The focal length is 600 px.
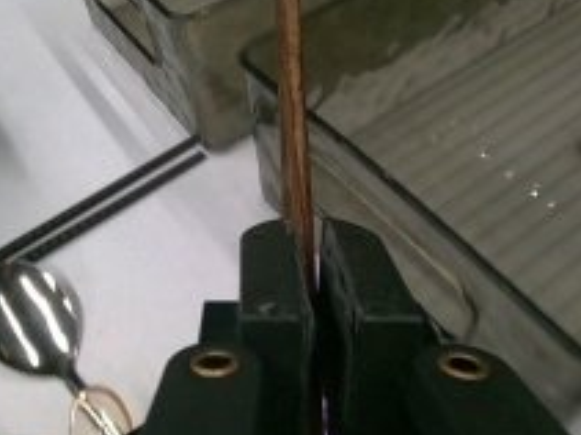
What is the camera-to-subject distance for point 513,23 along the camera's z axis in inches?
12.60

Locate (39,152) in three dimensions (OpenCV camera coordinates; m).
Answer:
(-0.128, -0.033, 0.297)

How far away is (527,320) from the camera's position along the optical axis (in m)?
0.150

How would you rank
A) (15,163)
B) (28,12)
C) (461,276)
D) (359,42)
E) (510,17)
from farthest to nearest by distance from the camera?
(28,12)
(510,17)
(15,163)
(359,42)
(461,276)

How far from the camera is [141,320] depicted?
0.771ft

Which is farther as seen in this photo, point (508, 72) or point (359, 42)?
point (508, 72)

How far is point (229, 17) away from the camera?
0.773ft

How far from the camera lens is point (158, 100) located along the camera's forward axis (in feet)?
1.036

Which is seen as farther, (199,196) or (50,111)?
(50,111)

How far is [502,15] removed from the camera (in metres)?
0.309

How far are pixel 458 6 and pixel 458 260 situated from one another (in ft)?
0.542

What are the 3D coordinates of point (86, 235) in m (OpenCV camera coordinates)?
(-0.092, 0.008, 0.262)

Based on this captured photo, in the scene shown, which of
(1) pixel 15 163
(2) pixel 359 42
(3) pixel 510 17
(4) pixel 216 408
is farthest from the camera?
(3) pixel 510 17

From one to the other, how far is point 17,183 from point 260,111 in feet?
0.465

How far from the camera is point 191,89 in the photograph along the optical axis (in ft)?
0.845

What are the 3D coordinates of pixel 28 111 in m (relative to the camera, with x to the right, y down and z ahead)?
(-0.143, -0.058, 0.317)

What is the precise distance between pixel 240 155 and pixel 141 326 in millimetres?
97

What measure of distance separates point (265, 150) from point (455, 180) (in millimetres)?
90

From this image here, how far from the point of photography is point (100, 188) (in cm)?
28.0

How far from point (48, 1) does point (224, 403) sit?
39.1 cm

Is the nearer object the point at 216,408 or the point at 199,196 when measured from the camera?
the point at 216,408

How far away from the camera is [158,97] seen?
0.317 m

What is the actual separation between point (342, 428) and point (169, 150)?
0.755 feet
